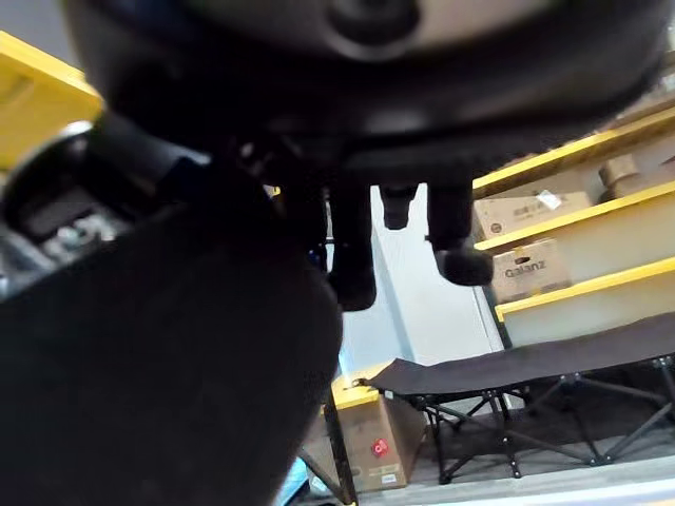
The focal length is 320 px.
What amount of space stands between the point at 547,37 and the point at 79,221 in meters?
0.090

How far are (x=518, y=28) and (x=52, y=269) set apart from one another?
0.223 ft

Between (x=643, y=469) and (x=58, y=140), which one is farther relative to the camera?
(x=643, y=469)

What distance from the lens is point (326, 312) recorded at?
0.061 metres

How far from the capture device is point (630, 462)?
112.2 cm

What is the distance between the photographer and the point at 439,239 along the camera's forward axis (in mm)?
122

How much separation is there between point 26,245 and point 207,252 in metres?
0.066

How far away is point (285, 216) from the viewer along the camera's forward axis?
0.102m

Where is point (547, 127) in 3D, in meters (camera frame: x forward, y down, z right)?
(0.051, -0.021, 0.032)

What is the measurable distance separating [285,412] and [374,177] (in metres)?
0.044

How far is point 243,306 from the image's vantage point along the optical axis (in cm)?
5.1

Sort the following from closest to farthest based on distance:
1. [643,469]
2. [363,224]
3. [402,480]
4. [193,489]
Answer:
1. [193,489]
2. [363,224]
3. [643,469]
4. [402,480]

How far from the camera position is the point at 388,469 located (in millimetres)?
1513

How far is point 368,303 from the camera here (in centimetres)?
11.3

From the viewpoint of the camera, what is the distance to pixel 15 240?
0.269 ft

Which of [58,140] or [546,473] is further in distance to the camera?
[546,473]

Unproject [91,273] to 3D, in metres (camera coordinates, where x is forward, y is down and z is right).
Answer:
(0.042, 0.002, -0.034)

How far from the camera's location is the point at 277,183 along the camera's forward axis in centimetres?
6.3

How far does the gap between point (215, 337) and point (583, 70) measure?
0.212ft

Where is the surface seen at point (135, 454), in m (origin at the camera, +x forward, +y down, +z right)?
(0.037, 0.022, -0.024)

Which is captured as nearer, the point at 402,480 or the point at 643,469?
the point at 643,469

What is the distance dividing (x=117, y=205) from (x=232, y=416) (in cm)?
4.6

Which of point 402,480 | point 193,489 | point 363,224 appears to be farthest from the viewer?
point 402,480
